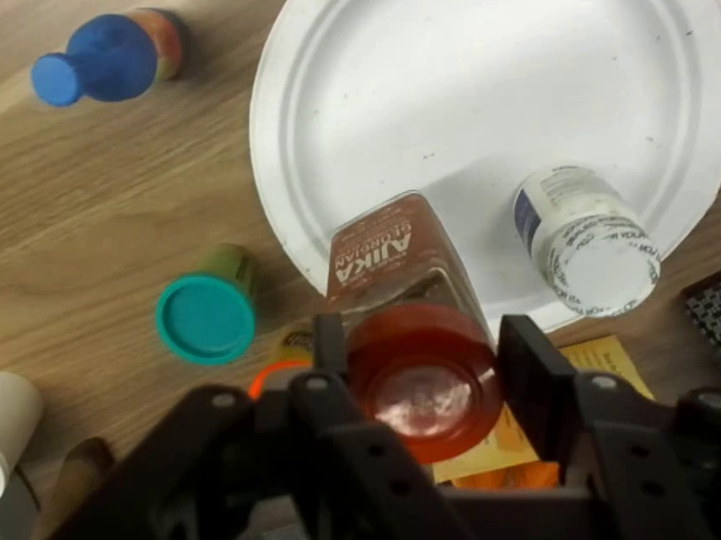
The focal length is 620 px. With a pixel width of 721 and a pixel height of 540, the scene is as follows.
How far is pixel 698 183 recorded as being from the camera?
11.86 inches

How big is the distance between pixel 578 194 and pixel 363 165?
0.343ft

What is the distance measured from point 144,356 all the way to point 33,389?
8.3 cm

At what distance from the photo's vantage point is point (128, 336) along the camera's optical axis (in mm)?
372

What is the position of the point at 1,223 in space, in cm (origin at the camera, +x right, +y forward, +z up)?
(-20.7, 34.1, 2.7)

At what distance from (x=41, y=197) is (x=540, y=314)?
0.280 metres

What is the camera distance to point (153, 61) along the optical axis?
247 mm

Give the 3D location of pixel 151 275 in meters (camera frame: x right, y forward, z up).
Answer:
(-0.122, 0.353, -0.003)

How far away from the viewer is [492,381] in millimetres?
161

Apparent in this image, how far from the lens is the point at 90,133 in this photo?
1.039ft

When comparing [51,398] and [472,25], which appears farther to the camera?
[51,398]

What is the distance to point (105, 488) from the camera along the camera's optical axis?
0.301 ft

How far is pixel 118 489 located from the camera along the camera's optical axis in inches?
3.58

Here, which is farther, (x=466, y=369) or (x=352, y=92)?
(x=352, y=92)

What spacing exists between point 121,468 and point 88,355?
314 mm

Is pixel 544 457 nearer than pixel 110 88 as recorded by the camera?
Yes

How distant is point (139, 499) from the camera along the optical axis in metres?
0.089

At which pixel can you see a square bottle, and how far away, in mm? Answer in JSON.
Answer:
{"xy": [389, 248], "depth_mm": 206}
